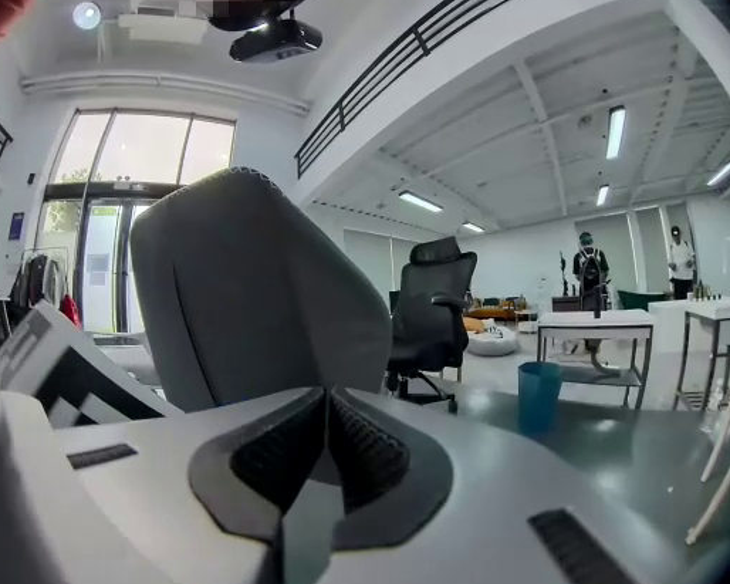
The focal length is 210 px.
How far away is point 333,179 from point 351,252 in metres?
2.198

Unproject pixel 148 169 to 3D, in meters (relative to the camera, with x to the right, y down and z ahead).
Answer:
(-3.825, -2.229, 2.372)

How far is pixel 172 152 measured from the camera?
2.625 m

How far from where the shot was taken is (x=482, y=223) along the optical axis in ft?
19.110

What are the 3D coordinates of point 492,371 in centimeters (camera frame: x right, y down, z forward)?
(165.4, 101.7, 258.4)

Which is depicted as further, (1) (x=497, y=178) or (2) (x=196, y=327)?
(1) (x=497, y=178)

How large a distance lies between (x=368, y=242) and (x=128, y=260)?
507.2 cm

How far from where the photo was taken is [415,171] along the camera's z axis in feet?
10.412

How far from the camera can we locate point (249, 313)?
0.192 metres

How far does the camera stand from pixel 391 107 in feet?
6.047

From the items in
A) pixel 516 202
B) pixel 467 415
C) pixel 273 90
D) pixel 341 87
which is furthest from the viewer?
pixel 516 202

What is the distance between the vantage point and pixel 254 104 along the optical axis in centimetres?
330.5

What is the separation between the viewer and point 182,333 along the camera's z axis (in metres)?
0.217

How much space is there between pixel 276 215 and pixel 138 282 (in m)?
0.269

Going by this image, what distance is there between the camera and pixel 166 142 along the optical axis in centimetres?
252.9

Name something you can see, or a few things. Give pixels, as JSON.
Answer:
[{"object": "blue bin", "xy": [538, 394]}, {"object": "black office chair", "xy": [429, 309]}]

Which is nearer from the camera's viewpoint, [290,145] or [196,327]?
[196,327]

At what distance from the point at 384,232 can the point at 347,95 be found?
134.47 inches
